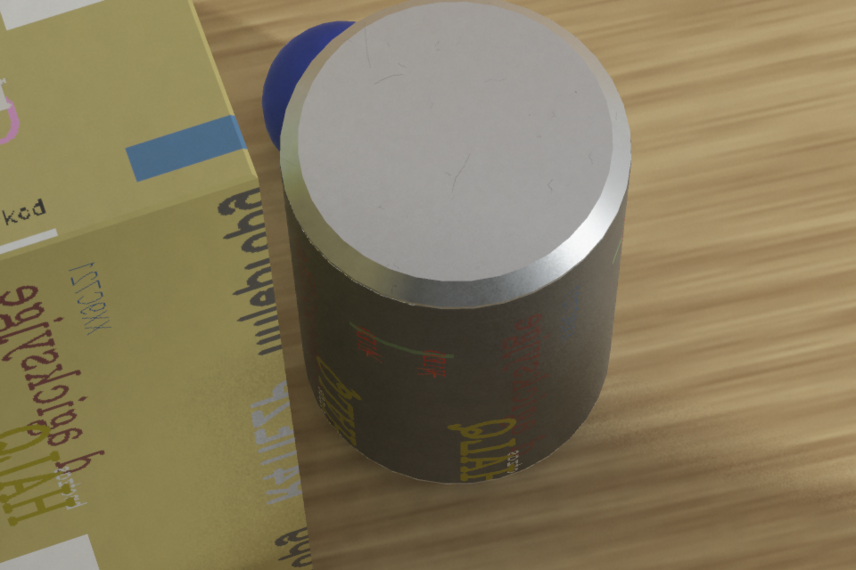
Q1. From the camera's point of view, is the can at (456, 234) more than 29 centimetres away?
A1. yes

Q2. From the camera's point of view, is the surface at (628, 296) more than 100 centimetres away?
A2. no

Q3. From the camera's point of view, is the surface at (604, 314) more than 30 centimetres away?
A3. yes

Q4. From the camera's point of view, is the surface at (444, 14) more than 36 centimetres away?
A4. yes

